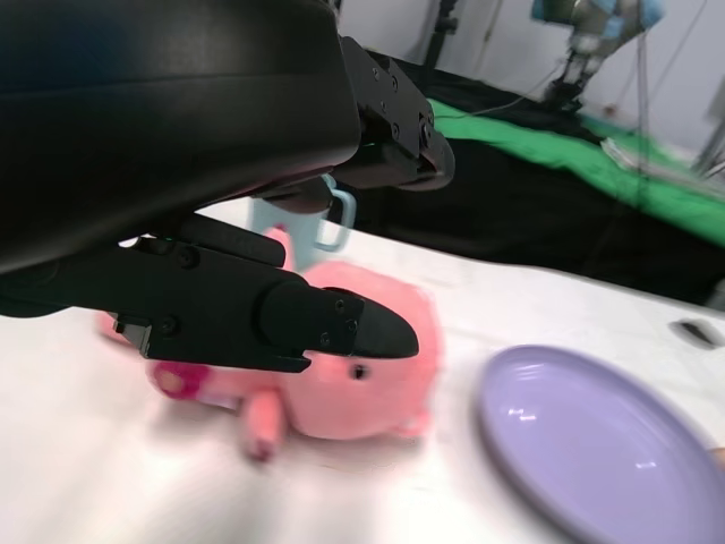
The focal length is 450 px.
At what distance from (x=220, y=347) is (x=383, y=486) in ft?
0.779

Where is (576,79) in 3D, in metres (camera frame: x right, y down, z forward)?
(0.544, -0.504, 1.168)

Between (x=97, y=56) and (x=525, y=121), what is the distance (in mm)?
1146

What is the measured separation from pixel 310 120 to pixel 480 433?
33.2cm

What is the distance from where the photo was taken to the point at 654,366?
517 millimetres

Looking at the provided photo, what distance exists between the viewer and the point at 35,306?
0.071m

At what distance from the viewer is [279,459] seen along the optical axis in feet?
0.929

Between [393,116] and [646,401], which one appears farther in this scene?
[646,401]

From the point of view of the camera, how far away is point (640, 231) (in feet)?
2.921

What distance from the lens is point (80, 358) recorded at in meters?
0.301

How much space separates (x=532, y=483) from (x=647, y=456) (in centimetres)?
13.3

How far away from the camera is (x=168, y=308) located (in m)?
0.083

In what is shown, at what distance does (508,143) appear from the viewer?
0.873 m

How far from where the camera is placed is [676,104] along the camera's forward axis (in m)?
1.795

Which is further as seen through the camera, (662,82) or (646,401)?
(662,82)

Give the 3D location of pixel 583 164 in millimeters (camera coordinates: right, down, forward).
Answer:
(422, -210, 875)

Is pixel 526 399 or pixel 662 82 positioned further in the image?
pixel 662 82

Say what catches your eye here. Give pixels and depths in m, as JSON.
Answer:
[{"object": "plate", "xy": [600, 453], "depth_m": 0.362}, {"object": "doll", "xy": [363, 374], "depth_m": 0.259}]
